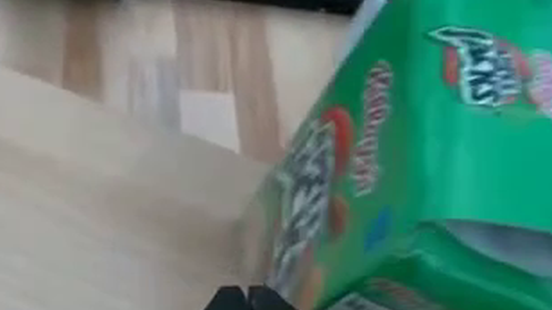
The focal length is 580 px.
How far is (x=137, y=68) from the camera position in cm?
44.6

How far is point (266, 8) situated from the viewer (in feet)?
1.760

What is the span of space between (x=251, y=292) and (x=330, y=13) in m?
0.489

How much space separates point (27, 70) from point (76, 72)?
35 mm

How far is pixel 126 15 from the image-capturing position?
47.5cm

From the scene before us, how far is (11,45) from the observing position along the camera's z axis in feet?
1.368

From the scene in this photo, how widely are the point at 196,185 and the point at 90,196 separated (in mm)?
40

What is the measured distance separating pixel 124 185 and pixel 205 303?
0.172 feet

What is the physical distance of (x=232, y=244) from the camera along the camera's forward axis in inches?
8.32

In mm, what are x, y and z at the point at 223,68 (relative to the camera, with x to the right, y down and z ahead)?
(-44, -69, 476)

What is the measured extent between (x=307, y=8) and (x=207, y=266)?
39.1cm

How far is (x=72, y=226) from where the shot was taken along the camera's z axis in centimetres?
19.4

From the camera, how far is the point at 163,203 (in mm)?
210

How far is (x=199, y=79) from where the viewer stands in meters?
0.460

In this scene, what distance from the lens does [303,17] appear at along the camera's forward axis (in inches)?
21.54

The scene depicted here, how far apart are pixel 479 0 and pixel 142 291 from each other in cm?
12.9

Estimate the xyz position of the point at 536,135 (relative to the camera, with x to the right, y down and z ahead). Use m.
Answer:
(0.047, -0.003, 0.116)

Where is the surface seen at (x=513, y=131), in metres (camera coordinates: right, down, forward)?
(0.042, -0.004, 0.115)
